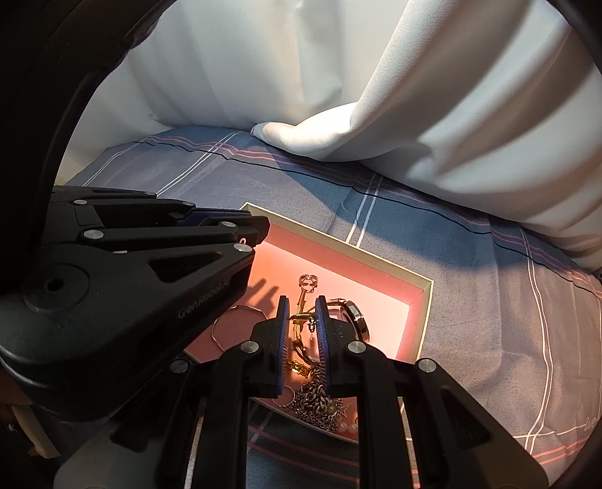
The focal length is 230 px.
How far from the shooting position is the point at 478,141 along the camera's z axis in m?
0.172

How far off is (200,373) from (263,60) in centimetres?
39.2

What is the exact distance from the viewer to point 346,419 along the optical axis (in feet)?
0.466

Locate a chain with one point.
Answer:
[316,398]

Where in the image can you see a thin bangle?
[226, 331]

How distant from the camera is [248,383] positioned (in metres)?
0.062

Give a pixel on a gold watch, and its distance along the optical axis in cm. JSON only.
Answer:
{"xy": [356, 315], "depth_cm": 17.2}

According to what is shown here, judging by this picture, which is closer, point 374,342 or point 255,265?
point 374,342

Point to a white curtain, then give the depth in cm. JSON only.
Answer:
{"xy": [413, 94], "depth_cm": 15.7}

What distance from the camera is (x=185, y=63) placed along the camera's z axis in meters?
0.288

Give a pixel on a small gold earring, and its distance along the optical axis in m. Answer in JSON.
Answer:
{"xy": [304, 318], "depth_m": 0.184}

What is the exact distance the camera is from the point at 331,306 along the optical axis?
0.194m

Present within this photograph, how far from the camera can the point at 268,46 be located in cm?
25.3

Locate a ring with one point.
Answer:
(309, 280)

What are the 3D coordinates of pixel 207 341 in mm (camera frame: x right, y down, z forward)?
(-84, 89, 184)

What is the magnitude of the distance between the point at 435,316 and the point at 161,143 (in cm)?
63.5

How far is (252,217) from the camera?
132 mm

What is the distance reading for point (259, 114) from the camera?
400 mm

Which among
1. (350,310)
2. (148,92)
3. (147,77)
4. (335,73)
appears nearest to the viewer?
(350,310)

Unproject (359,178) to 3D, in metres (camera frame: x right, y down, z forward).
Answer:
(0.092, -0.103, 0.349)

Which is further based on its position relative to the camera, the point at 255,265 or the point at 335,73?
the point at 335,73

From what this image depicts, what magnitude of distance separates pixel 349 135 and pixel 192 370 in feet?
0.721

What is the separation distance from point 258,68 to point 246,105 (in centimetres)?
9.9
